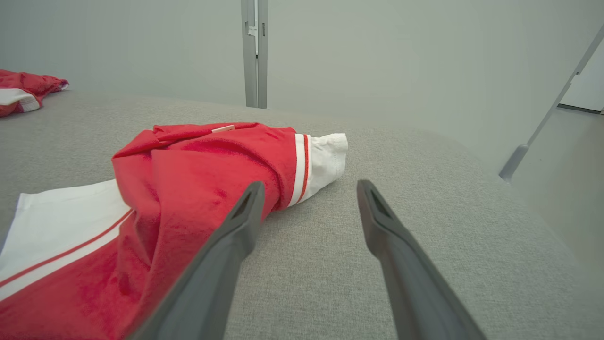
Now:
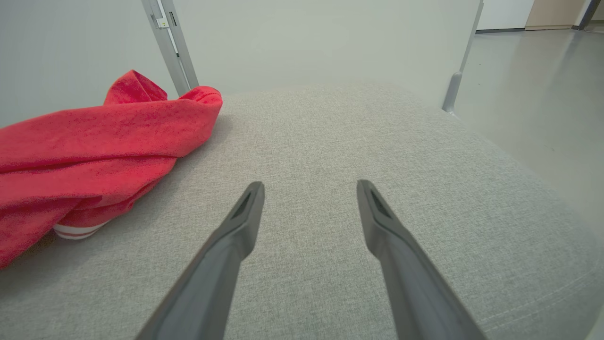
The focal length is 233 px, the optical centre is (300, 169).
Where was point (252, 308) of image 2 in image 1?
out of view
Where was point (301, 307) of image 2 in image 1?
out of view
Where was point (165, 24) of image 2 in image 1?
[254, 32]
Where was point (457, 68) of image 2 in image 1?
[524, 140]
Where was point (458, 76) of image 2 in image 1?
[524, 149]
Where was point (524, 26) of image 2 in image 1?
[600, 109]
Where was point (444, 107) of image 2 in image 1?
[501, 175]
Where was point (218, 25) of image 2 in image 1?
[301, 44]
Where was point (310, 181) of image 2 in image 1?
hidden
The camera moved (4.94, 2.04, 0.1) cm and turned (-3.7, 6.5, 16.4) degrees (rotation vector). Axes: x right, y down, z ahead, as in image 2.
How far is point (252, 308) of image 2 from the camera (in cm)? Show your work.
Same point in image 1: out of view, so can't triangulate
Depth by eye ~ 16.6 cm
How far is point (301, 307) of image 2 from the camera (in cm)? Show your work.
Same point in image 1: out of view, so can't triangulate
Depth by eye ~ 16.8 cm
